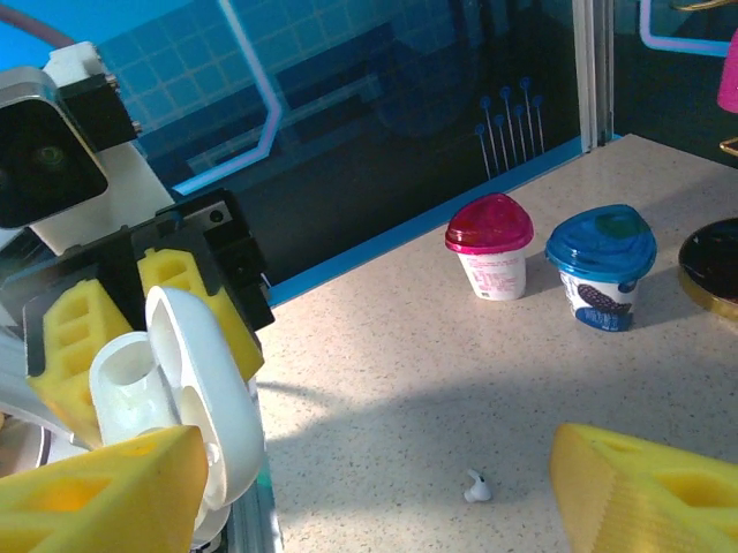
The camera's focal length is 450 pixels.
Which of the gripper's sides, right or left, faces away from the blue-lidded cup located at (603, 248) from the wrist camera's view? Format: JSON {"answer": "left"}
If a sheet were pulled sideways across the picture so it covered the blue-lidded cup located at (603, 248) before the pink-lidded cup located at (490, 233), which side would it come from, right or left? Format: JSON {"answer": "right"}
Which way should the pink-lidded cup located at (490, 233) slide to get closer to the centre of the photo, left or right? Format: JSON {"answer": "left"}
